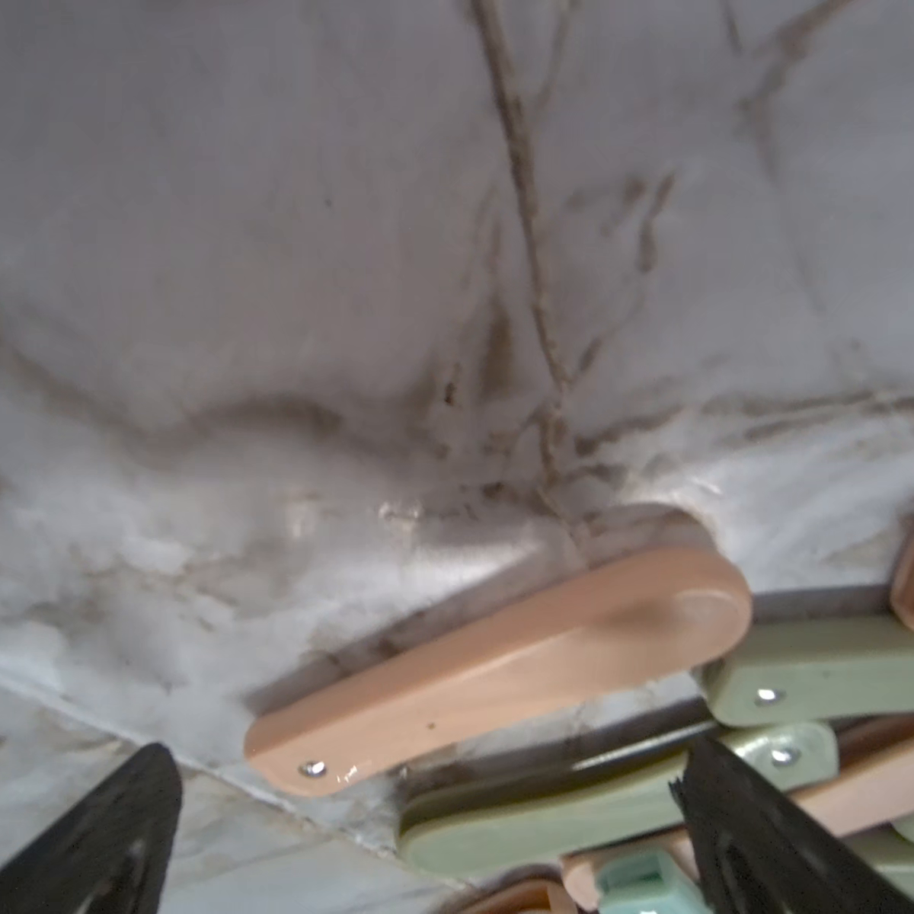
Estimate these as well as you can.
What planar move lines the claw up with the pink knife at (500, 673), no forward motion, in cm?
right: 1.2, then up: 1.7
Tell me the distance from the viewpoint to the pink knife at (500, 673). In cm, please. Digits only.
9.1
